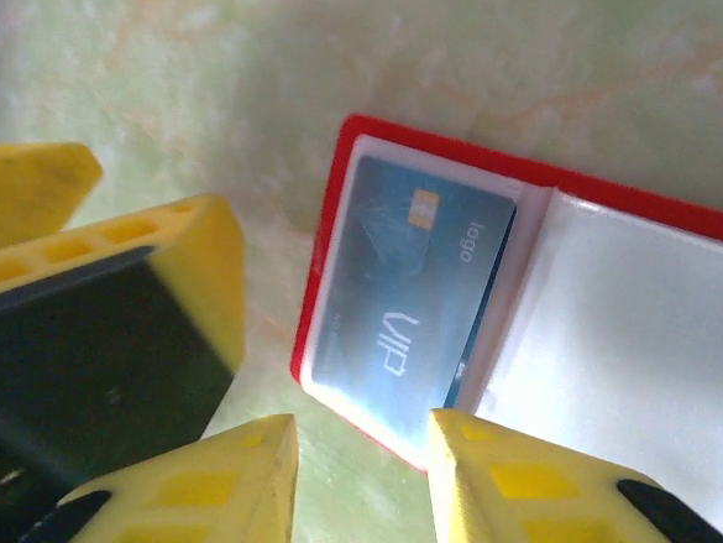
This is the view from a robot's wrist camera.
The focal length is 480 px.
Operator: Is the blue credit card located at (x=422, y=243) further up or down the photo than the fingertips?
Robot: up
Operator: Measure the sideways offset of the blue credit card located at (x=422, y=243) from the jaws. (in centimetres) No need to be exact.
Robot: 2 cm to the right
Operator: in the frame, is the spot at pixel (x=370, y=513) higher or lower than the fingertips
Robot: lower
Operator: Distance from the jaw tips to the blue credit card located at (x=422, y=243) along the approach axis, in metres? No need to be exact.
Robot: 0.06 m
